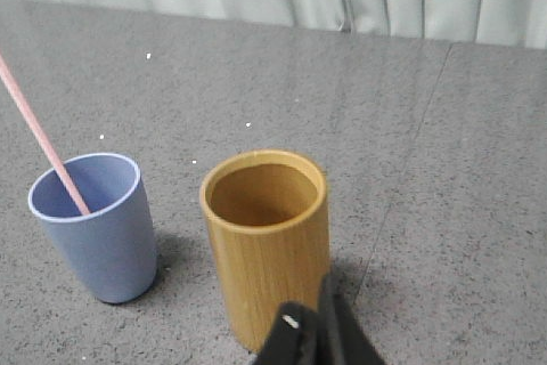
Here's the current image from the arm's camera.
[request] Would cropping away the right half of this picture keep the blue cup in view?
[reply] Yes.
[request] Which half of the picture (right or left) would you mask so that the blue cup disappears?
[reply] Left.
